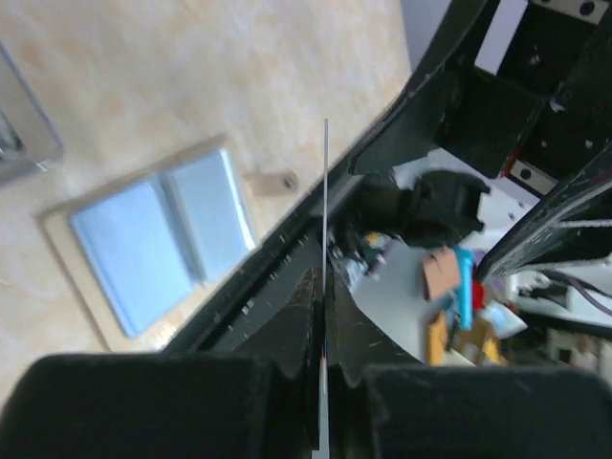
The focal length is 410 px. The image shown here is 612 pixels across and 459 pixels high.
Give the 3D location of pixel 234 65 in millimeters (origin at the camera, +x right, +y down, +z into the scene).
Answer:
(-60, -139, 352)

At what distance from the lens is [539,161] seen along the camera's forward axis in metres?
0.217

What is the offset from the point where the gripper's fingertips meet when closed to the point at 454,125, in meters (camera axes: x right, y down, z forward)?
(0.080, -0.079, 0.085)

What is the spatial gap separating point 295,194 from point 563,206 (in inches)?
11.98

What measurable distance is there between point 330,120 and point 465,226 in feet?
0.632

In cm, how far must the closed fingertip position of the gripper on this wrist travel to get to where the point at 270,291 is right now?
27.2

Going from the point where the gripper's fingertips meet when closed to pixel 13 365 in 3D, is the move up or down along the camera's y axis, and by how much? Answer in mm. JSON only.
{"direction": "down", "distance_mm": 58}

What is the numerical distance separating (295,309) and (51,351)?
0.220 metres

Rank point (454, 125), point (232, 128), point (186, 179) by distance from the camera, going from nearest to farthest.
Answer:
point (454, 125) < point (186, 179) < point (232, 128)

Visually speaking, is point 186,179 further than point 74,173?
Yes

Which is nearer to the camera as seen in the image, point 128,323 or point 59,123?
point 59,123

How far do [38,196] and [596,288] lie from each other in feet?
1.827

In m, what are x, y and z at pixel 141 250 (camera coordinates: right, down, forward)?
(-0.114, 0.014, 0.291)

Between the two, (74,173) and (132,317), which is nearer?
(74,173)

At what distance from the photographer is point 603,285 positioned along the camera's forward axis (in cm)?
45.2

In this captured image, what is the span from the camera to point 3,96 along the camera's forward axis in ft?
0.732

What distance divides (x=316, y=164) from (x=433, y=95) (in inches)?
10.30

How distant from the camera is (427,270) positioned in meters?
0.731

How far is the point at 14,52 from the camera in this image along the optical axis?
0.226m

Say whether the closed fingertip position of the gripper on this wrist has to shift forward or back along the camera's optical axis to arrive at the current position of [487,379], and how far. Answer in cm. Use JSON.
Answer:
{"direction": "back", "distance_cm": 11.8}

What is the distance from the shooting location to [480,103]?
8.64 inches

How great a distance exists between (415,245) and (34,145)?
0.383 meters

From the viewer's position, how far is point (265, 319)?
1.355 feet

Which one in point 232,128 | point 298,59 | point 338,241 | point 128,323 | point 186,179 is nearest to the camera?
point 128,323

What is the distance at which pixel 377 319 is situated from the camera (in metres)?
0.623

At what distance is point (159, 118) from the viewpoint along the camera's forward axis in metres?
0.299

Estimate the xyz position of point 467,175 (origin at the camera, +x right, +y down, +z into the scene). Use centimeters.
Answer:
(18.4, -6.2, 46.4)
